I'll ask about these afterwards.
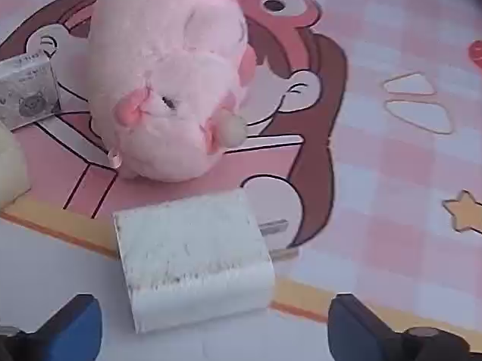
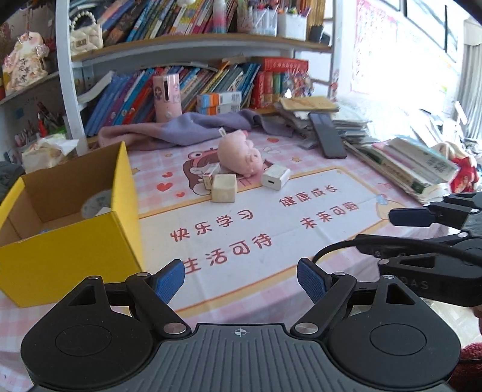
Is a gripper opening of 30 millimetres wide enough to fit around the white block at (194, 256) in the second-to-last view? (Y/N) N.
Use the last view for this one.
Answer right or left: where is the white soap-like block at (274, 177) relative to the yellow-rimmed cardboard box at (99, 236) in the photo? Right.
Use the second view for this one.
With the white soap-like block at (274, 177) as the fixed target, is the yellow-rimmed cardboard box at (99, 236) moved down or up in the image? Up.
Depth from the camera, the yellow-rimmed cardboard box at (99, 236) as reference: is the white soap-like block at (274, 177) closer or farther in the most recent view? Farther.
